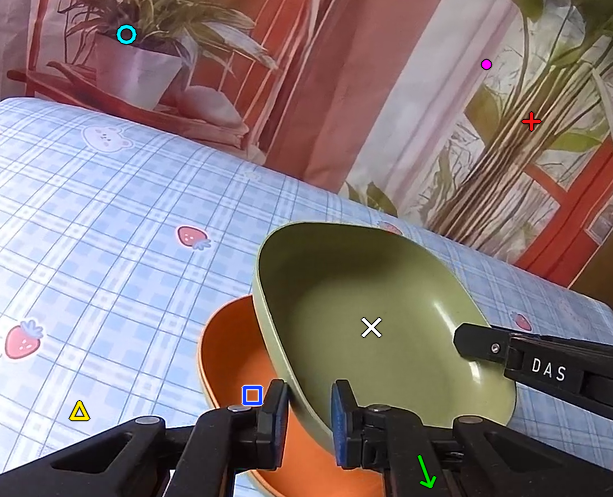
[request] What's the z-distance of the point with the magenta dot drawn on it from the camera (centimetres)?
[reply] roughly 45.1 centimetres
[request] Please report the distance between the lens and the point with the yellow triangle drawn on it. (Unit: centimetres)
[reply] roughly 20.2 centimetres
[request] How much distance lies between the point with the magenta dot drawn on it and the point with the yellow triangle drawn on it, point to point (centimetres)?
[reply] roughly 53.9 centimetres
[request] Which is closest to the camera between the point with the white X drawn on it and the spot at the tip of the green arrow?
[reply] the spot at the tip of the green arrow
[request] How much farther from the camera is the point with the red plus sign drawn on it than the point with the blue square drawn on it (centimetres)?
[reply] roughly 22.7 centimetres
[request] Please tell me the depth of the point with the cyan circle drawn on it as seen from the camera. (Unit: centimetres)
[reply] roughly 47.8 centimetres
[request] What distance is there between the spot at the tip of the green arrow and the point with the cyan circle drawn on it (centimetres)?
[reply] roughly 59.6 centimetres
